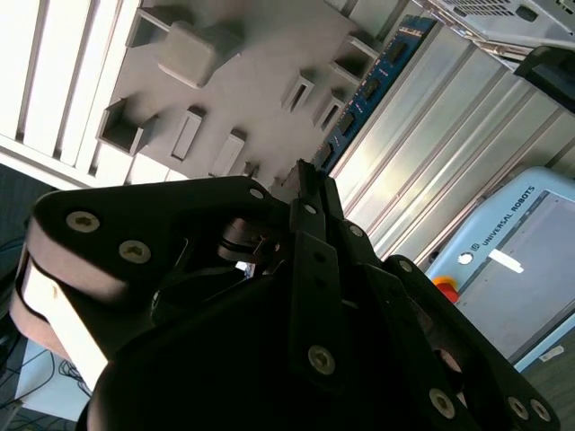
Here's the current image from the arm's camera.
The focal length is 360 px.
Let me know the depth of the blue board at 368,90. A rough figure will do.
I'd estimate 0.15 m.
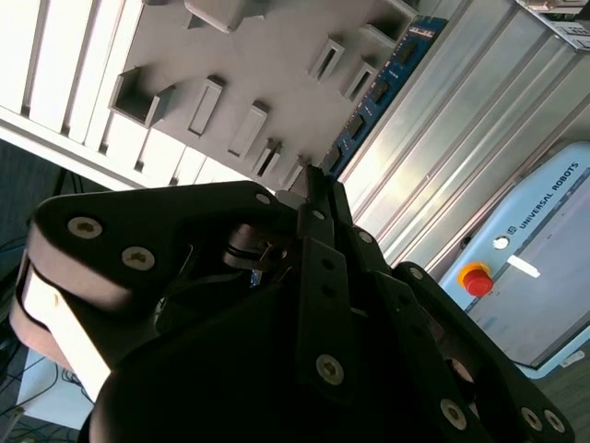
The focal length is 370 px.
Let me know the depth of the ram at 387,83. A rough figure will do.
I'd estimate 0.15 m.
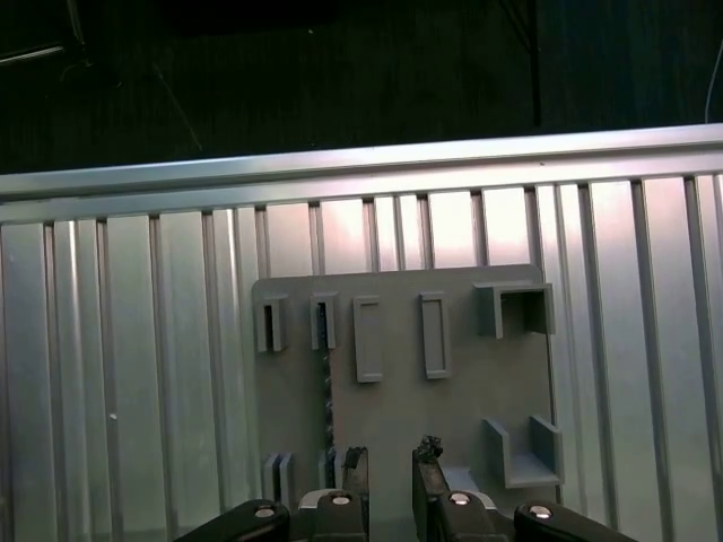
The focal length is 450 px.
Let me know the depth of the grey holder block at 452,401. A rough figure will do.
I'd estimate 0.32 m.
